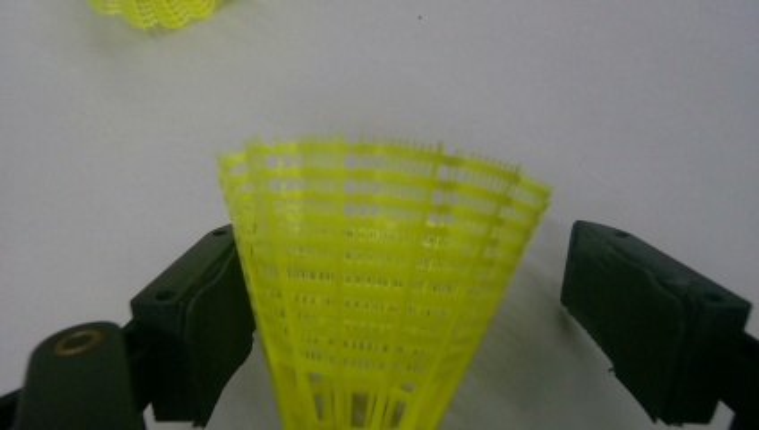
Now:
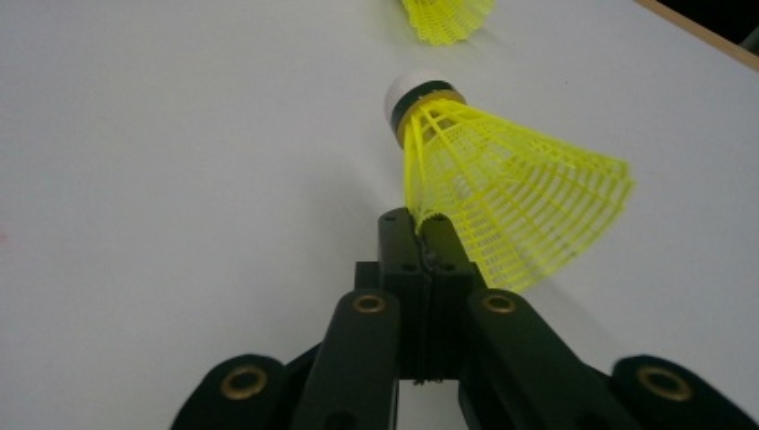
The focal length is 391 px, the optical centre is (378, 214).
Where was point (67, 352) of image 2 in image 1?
out of view
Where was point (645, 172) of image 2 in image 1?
[569, 166]
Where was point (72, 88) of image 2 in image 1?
out of view
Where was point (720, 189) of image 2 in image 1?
[702, 147]
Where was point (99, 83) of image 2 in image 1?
out of view
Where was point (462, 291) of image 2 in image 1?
on the gripper
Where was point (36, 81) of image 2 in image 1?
out of view
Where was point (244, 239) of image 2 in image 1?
out of view
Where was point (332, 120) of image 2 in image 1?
out of view
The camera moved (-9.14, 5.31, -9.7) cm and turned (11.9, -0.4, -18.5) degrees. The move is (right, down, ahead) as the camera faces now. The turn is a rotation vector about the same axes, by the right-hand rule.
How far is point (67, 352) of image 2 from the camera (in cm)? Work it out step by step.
In image 1: out of view, so can't triangulate
Depth by eye: about 12.2 cm
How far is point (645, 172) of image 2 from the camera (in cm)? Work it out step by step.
In image 1: (569, 166)
Lens distortion: small
Without the rotation = (569, 166) rotated by (-11.9, 0.4, 18.5) degrees = (567, 311)
Shift in y = 311 - 172 = 139 px
Pixels from centre = 311 - 214 = 97 px
Depth = (focal length * move down - pixels from centre * move ahead) / shift = (391 * 5.31 - 97 * (-9.7)) / 139 = (2076.21 - (-940.9)) / 139 = 3017.11 / 139 = 21.7 cm
